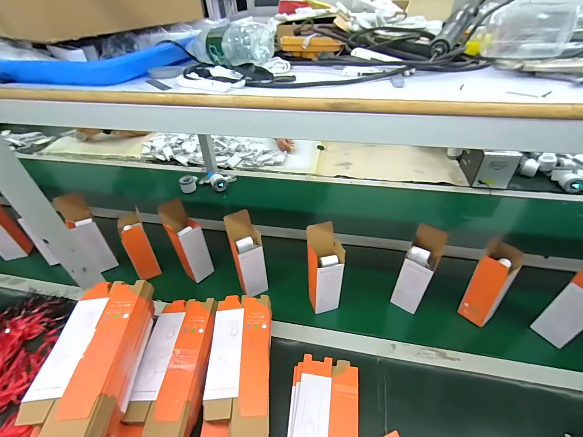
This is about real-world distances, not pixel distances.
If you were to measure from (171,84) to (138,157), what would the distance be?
1219 millimetres

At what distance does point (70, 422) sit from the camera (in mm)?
395

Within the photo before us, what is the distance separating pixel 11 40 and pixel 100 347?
1.818ft

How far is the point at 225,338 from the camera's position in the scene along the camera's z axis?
58.3 cm

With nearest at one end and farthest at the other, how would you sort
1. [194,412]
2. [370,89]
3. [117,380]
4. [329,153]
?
[370,89]
[117,380]
[194,412]
[329,153]

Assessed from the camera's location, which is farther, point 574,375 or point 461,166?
point 461,166

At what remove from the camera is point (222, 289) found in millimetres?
882

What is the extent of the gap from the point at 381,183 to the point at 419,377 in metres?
0.78

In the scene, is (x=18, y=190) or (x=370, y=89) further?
(x=18, y=190)

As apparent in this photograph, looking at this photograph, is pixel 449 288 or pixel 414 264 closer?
pixel 414 264

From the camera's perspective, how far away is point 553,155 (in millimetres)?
1144

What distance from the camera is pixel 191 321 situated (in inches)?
24.23

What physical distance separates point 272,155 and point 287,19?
0.77 meters

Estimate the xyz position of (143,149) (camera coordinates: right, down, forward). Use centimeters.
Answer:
(-78.2, -36.5, 150.6)

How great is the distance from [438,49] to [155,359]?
2.455 feet

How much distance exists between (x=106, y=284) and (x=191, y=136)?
1170 mm

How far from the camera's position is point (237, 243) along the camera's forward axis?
68.4 centimetres

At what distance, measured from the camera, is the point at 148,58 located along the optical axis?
505mm

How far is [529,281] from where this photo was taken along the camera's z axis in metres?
0.66

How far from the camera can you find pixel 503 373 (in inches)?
24.18

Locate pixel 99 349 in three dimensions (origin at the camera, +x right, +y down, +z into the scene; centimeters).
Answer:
(-32.2, 22.0, 47.8)

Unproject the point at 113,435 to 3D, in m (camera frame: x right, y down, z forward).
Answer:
(-0.303, 0.368, 0.483)

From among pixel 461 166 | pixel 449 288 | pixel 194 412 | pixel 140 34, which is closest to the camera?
pixel 194 412
